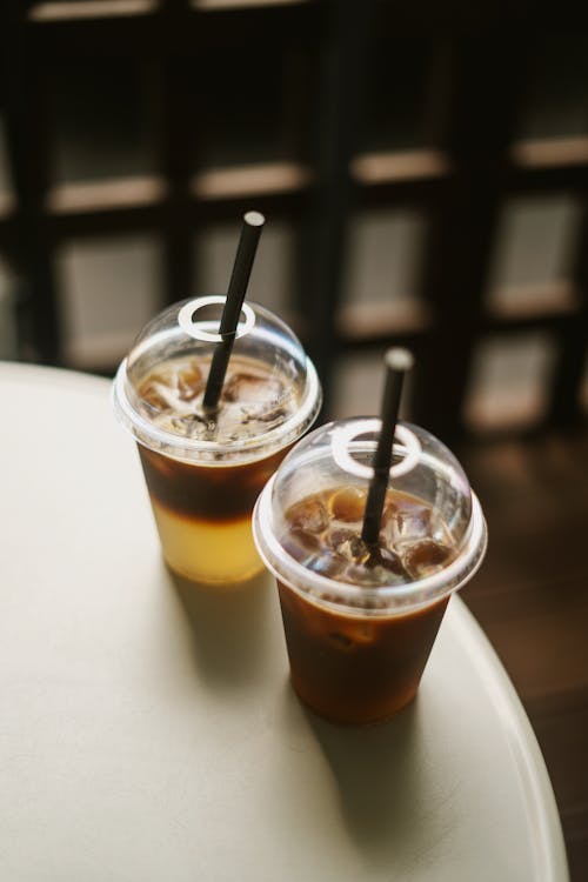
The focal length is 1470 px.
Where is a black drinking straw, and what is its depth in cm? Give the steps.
Pixel: (233, 308)
Edge pixels: (207, 412), (256, 212)
Apparent size = √((256 − 207)² + (412 − 212)²) = 206 px
Physical size ≈ 9.0 cm
Distance from the camera = focal length × physical size / apparent size = 1470 × 9.0 / 206 = 64.2 cm
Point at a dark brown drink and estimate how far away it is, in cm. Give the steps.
Pixel: (215, 431)
Edge pixels: (201, 579), (258, 215)
Apparent size = √((258 − 201)² + (579 − 215)²) = 368 px
Physical size ≈ 17.2 cm
Distance from the camera = focal length × physical size / apparent size = 1470 × 17.2 / 368 = 68.7 cm
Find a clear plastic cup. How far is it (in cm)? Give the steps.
Pixel: (356, 581)
Edge pixels: (349, 722), (378, 421)
Apparent size = √((378 − 349)² + (722 − 421)²) = 302 px
Physical size ≈ 12.9 cm
Distance from the camera = focal length × physical size / apparent size = 1470 × 12.9 / 302 = 62.8 cm
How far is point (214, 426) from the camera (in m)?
0.668
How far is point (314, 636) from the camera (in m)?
0.629
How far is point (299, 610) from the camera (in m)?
0.627
